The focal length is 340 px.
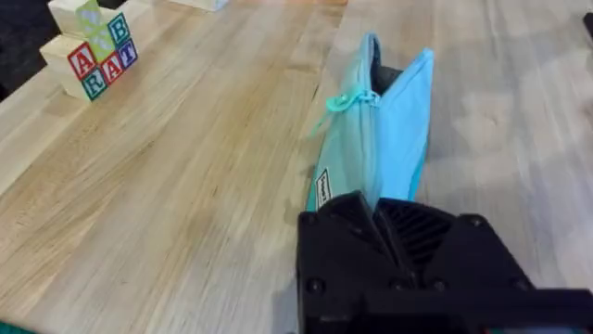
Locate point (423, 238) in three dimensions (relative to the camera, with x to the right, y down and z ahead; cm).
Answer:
(5.1, 2.6, 13.2)

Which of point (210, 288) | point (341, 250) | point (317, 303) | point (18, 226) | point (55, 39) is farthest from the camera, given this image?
point (55, 39)

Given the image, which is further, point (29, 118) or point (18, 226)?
point (29, 118)

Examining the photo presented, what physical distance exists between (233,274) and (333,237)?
15.7 centimetres

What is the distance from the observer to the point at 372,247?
124 mm

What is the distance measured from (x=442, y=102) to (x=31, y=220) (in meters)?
0.43

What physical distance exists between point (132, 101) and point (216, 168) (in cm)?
13.6

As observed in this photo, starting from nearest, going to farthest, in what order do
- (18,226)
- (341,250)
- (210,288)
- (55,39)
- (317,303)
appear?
(317,303) → (341,250) → (210,288) → (18,226) → (55,39)

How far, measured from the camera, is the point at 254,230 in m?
0.29

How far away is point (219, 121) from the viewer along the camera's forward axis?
1.189ft

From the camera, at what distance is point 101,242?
273mm

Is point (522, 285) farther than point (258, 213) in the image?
No

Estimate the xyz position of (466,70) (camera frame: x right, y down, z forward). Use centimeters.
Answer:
(22.7, -13.2, 44.4)

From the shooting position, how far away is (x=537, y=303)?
9.0 cm

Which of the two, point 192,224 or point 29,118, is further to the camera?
point 29,118

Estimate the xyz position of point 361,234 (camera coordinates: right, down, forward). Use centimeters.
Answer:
(2.7, 2.5, 13.2)

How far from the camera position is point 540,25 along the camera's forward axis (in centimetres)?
52.6

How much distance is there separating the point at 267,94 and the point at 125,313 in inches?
10.21

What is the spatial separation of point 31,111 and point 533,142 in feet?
1.77

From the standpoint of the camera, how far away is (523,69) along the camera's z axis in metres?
0.45

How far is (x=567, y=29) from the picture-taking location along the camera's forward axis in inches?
20.67

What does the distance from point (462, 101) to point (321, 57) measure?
18.2 cm

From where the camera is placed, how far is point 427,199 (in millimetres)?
316
